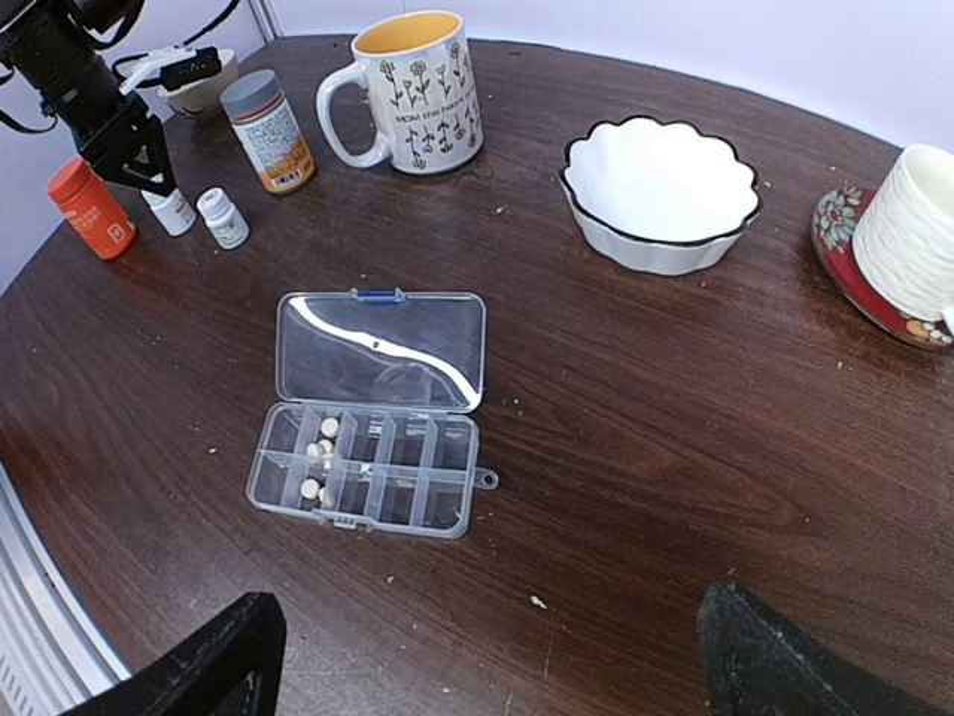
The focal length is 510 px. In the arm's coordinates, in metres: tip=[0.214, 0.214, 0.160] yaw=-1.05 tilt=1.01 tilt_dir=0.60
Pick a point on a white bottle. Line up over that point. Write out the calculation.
White bottle: pixel (227, 224)
Going straight down, the gripper lands at: (536, 640)
Error right in the image ~ -0.234 m
Error up in the image ~ 0.298 m
Image right, in the arm's axes = (cos(yaw), sin(yaw)) = (cos(-1.05), sin(-1.05)) = (0.498, -0.867)
Image up, in the arm's axes = (-sin(yaw), cos(yaw)) = (0.867, 0.498)
Move = error right * image right + error up * image up = -0.234 * (0.498, -0.867) + 0.298 * (0.867, 0.498) = (0.142, 0.351) m
Target = tip + move = (0.214, 0.214) + (0.142, 0.351) = (0.356, 0.565) m
Distance to move = sqrt(0.142**2 + 0.351**2) = 0.379 m
Already lined up (within 0.02 m)? 0.379 >= 0.02, so no
